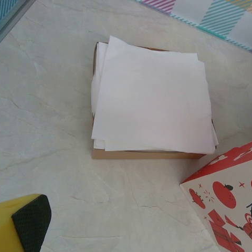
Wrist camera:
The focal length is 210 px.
How far past the fingertips, in the pointing direction, is the napkins seen at (152, 100)?
1) 15 cm
2) 27 cm
2
Follow the gripper's pointing line: does it get within 2 cm of the napkins seen at (152, 100)?
1) Yes
2) No
2
